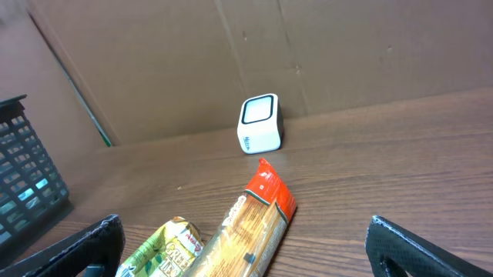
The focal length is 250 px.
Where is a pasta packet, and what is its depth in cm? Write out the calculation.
Pixel: (239, 251)
Edge pixels: (224, 218), (274, 251)
Size in pixels = sqrt((274 - 224)^2 + (251 - 218)^2) = 60 px
Physical size: about 7.0 cm
Depth = focal length * physical size / size in pixels = 250 * 7.0 / 60 = 29.2 cm
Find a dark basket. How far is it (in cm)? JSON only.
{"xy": [33, 188], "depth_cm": 52.4}
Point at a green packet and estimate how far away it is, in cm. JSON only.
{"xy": [166, 253], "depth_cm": 31.4}
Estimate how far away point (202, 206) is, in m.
0.44
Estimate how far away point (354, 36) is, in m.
0.51
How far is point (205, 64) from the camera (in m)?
0.69
